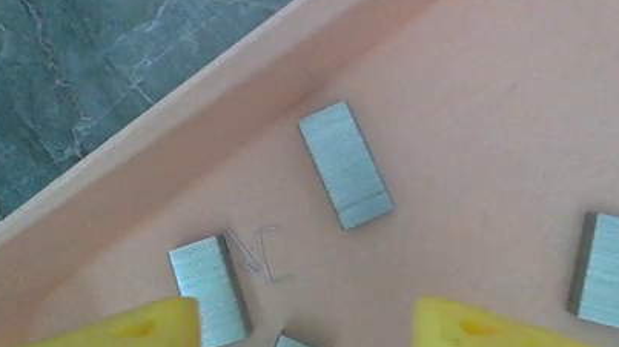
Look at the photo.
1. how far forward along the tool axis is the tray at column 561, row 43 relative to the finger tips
6.4 centimetres forward.
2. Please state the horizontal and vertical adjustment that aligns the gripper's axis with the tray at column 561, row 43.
Shift 6.0 centimetres to the right and 2.3 centimetres up.
